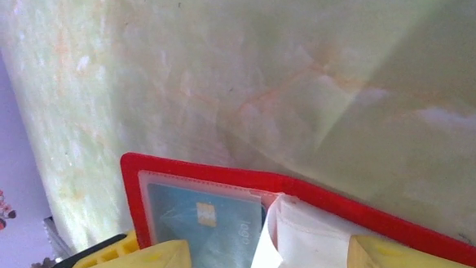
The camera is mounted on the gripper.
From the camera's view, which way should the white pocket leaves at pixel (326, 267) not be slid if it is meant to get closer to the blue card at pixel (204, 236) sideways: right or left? right
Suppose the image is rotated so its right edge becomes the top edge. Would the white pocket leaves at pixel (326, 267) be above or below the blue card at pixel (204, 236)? above
